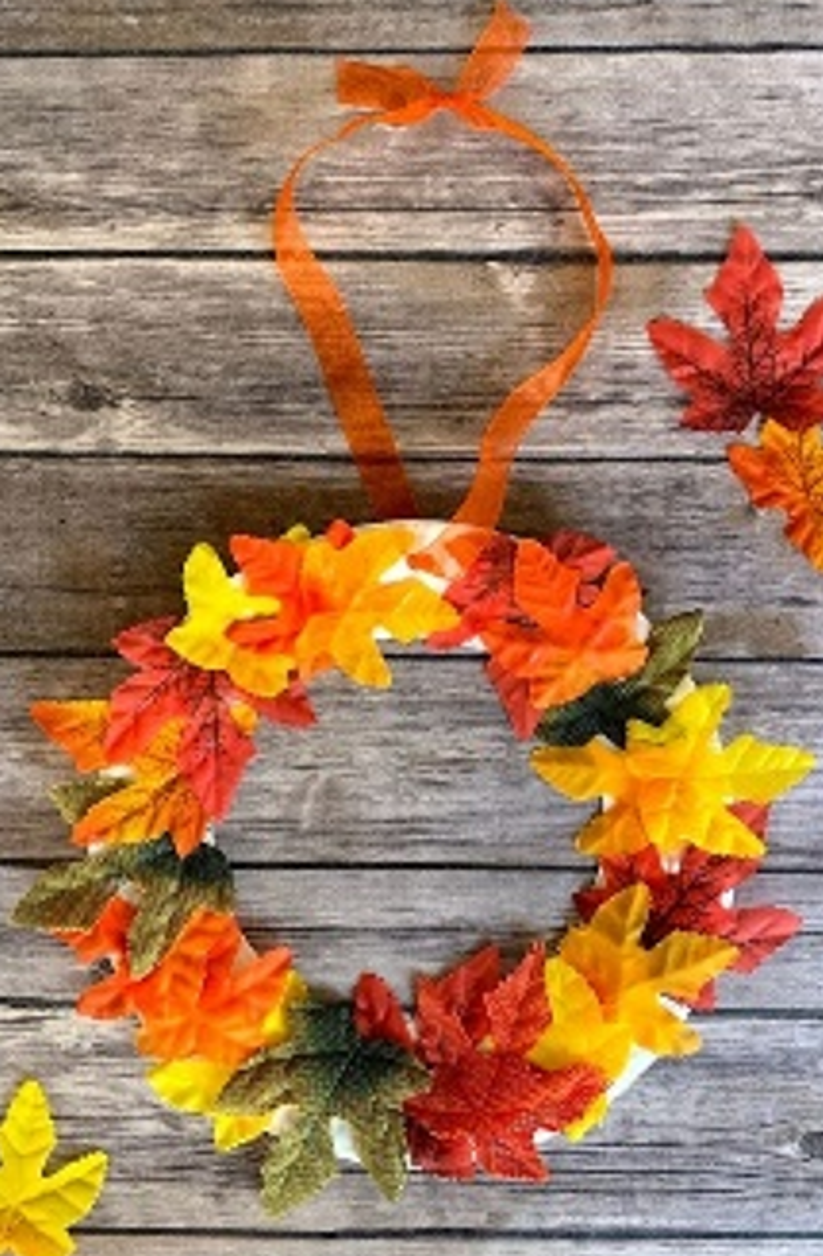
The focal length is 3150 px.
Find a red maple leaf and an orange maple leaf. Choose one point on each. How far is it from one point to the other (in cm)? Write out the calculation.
Red maple leaf: pixel (489, 1071), depth ≈ 105.6 cm
Orange maple leaf: pixel (197, 993), depth ≈ 105.6 cm
Difference in the image plane ≈ 10.1 cm
Depth difference = 105.6 - 105.6 = 0.0 cm
Total distance = √(difference in the image plane² + depth difference²) = √(10.1² + 0.0²) = 10.1 cm
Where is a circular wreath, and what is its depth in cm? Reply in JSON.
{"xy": [471, 1012], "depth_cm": 107.2}
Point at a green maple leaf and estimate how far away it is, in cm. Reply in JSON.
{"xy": [152, 900], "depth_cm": 105.6}
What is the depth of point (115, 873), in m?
1.06
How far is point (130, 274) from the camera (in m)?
1.09
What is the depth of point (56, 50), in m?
1.09
